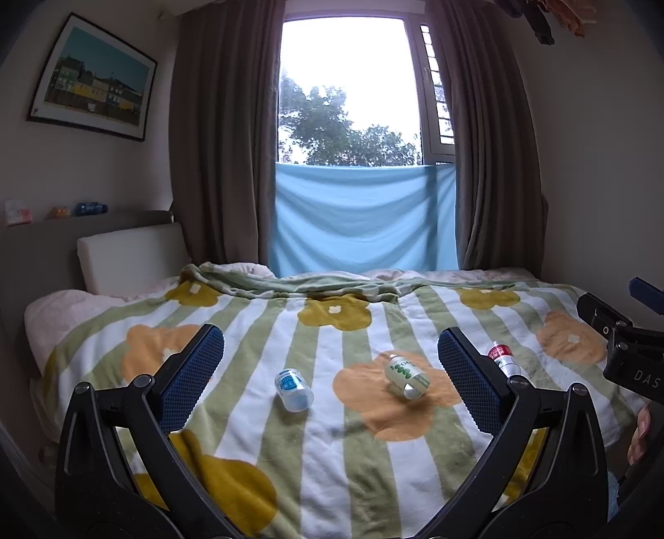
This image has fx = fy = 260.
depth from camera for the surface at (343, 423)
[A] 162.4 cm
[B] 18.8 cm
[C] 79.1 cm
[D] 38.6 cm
D
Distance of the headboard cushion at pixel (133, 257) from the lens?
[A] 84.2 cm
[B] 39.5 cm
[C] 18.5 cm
A
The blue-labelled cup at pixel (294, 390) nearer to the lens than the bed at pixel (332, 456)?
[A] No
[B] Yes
A
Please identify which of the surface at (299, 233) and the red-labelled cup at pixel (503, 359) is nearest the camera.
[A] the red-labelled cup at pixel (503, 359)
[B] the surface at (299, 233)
A
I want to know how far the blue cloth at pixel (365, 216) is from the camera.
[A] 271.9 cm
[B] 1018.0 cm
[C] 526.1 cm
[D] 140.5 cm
D
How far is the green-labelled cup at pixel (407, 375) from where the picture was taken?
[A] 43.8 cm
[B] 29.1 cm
A
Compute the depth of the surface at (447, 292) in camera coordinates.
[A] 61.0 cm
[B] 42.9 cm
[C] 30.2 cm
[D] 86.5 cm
D
